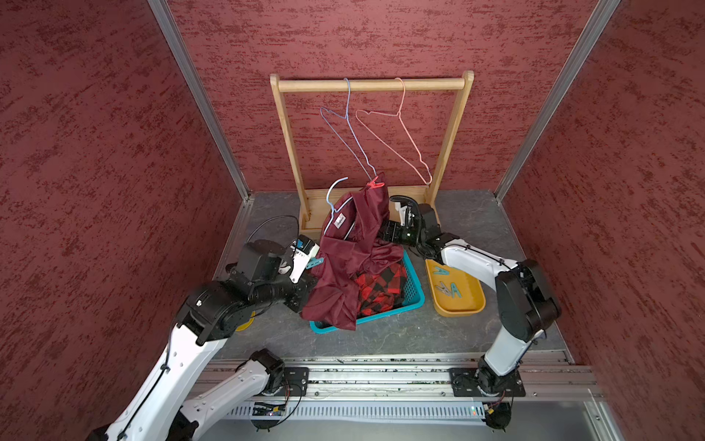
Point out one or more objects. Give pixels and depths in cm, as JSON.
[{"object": "pink wire hanger", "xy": [429, 184], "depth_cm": 78.5}]
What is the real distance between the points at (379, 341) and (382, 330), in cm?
3.5
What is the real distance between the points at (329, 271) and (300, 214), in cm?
48.7
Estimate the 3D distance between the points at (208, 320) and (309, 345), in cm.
50.2
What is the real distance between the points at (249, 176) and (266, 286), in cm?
84.6
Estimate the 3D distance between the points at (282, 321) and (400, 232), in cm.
48.1
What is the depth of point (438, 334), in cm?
84.2
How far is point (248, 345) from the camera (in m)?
0.82
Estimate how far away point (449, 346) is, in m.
0.82
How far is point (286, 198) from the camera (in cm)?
121.6
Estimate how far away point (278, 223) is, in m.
1.11
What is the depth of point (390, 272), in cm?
83.3
